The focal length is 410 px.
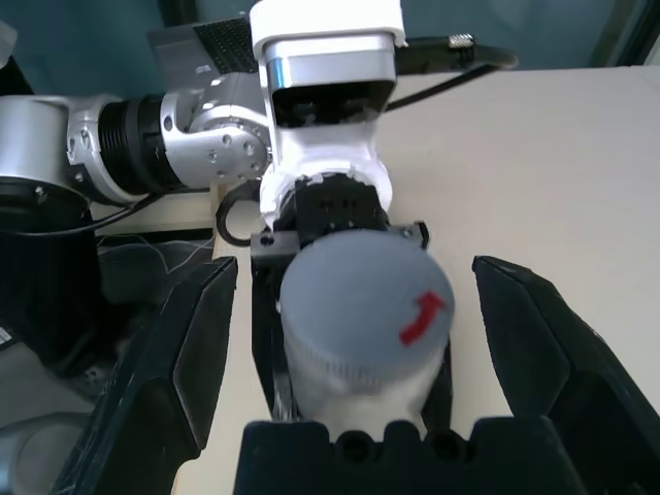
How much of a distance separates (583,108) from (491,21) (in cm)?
72.6

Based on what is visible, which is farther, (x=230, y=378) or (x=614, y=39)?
(x=614, y=39)

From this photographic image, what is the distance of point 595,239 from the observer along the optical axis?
1.222 ft

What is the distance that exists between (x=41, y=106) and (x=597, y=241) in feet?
1.497

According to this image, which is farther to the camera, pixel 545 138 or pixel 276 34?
pixel 545 138

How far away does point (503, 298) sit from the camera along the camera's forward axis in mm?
105

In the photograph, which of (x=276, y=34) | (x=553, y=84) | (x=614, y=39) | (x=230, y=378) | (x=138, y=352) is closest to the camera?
(x=138, y=352)

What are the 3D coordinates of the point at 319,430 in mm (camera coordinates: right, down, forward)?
(-1, 28, 62)

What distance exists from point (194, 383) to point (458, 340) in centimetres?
25.5

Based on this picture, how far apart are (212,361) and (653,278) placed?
38.3cm

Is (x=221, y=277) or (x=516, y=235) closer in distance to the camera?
(x=221, y=277)

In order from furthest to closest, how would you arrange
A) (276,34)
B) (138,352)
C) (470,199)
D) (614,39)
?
1. (614,39)
2. (470,199)
3. (276,34)
4. (138,352)

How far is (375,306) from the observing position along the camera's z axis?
0.110 meters

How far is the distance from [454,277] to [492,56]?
200 millimetres

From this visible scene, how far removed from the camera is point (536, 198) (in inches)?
16.51

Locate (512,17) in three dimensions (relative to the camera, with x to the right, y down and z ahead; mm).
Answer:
(530, -651, 1136)

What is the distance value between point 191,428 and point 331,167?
132 mm

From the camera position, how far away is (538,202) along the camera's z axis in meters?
0.415

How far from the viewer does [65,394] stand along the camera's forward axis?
103.8 cm

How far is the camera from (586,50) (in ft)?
4.283

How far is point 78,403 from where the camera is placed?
1.023 meters

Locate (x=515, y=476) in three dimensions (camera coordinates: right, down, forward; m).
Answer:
(0.026, 0.031, 0.054)

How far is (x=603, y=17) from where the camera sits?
1228 mm
